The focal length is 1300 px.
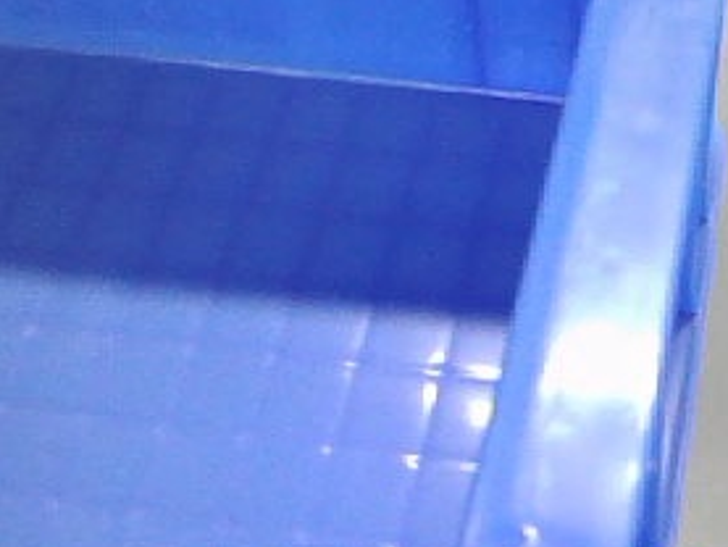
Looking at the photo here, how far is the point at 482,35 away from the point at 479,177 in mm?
44

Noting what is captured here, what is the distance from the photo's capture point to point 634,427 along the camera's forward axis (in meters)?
0.101

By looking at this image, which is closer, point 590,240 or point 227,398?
point 590,240

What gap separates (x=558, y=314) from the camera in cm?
10.5

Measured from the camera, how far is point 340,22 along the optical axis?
34.0 cm

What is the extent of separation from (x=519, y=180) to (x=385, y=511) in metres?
0.098

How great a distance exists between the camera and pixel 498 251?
329 mm

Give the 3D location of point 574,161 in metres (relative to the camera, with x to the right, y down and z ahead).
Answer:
(0.020, -0.010, 0.120)

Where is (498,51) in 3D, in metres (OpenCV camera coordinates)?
(0.032, -0.054, 0.313)

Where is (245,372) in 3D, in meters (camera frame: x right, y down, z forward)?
(-0.028, 0.024, 0.320)

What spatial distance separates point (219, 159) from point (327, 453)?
0.095m

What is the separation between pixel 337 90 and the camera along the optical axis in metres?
0.350

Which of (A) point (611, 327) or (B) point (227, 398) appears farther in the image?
(B) point (227, 398)

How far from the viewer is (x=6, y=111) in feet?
1.222

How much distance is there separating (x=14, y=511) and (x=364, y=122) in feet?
0.429

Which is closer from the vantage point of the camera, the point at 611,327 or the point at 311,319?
the point at 611,327

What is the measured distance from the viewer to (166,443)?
1.019 ft

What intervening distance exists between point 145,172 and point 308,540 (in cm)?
11.7

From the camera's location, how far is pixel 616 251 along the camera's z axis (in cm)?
10.9

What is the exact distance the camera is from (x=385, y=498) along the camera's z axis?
293mm

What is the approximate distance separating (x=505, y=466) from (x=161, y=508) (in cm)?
20.8
